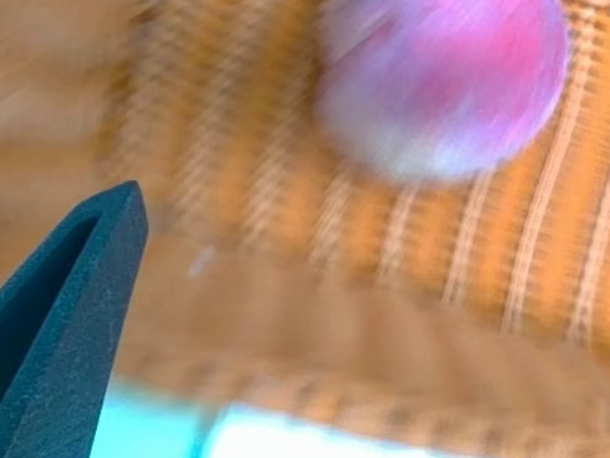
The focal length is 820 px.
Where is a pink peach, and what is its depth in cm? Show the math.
Pixel: (443, 49)
Endpoints: (322, 49), (569, 59)
Apparent size = sqrt((569 - 322)^2 + (59 - 49)^2) = 247 px
Actual size ≈ 7.1 cm
Depth = focal length * actual size / apparent size = 820 * 7.1 / 247 = 23.6 cm
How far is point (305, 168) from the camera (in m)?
0.282
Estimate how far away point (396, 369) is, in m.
0.222
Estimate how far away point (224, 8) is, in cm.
27.8
